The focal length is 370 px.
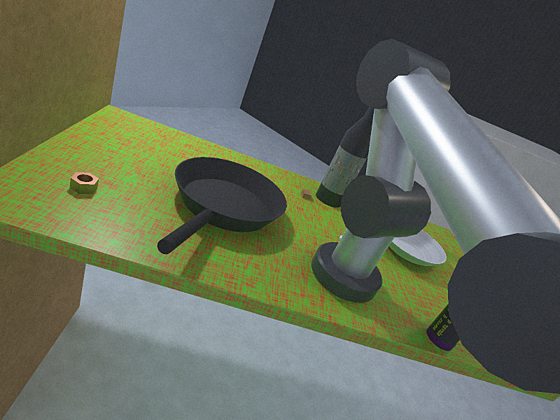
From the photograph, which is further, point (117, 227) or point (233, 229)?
point (233, 229)

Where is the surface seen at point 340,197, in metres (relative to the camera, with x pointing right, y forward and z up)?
(0.157, 0.955, 0.034)

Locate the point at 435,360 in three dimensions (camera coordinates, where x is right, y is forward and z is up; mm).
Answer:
(269, 637, -262)

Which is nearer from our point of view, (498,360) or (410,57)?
(498,360)

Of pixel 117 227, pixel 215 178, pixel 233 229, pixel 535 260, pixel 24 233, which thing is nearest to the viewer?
pixel 535 260

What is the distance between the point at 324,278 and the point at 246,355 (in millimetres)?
945

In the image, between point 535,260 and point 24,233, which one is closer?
point 535,260

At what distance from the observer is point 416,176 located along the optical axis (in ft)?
5.523

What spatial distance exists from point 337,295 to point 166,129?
2.094 feet

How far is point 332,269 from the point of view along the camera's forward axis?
2.177 feet

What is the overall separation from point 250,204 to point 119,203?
0.272 m

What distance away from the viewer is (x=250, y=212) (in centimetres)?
78.2

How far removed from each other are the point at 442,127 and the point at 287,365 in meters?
1.307

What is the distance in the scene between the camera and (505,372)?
25.5 cm

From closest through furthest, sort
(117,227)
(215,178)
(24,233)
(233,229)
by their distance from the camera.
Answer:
(24,233), (117,227), (233,229), (215,178)

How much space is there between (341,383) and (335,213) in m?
0.924

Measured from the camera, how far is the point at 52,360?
1.174 meters

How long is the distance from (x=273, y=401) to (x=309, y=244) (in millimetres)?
852

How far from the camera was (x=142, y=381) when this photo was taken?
4.023ft

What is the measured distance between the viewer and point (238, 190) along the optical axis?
845 millimetres

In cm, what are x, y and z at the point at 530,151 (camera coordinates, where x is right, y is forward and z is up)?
(105.7, 154.7, 24.6)

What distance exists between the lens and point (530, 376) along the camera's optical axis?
0.243m

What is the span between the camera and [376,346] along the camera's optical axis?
623mm
